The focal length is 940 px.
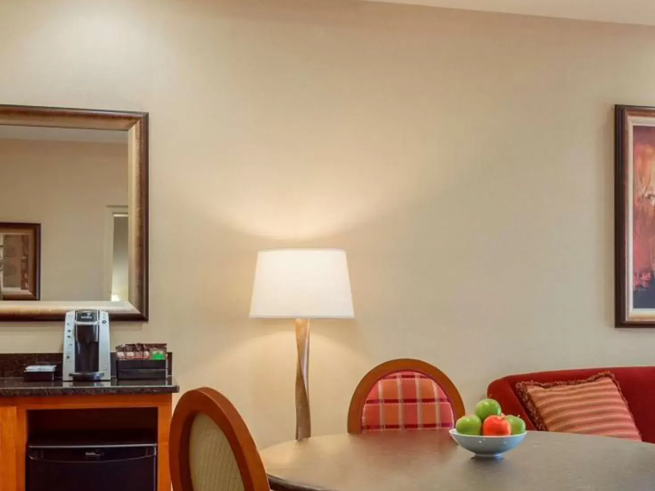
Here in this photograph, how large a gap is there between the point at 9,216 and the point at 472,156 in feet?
6.43

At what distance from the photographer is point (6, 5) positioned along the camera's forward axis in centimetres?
381

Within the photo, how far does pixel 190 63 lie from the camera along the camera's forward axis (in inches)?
155

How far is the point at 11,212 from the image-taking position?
148 inches

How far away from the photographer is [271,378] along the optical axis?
12.9 feet

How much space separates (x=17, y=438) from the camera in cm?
319

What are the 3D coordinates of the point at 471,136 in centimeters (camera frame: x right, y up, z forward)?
(64, 48, 419)

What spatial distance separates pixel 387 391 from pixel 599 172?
1.75 meters

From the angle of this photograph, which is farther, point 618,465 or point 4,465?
point 4,465

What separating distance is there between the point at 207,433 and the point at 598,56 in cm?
310

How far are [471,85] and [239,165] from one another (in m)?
1.11

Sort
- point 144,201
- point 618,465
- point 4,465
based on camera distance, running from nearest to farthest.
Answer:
point 618,465 → point 4,465 → point 144,201

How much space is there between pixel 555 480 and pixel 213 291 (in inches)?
84.7

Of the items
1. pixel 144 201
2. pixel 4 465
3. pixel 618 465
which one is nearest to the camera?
pixel 618 465

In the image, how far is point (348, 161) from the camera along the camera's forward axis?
13.3ft

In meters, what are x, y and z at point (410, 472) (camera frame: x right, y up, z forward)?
(0.19, -0.52, 2.12)

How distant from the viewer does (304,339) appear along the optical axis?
369cm

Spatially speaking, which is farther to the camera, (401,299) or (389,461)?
(401,299)

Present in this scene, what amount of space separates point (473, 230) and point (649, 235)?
2.80 feet

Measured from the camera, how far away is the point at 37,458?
10.4 ft

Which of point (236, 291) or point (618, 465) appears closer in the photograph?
point (618, 465)

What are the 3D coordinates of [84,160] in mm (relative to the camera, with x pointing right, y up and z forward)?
(-967, 336, 3825)

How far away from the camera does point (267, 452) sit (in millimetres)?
2462
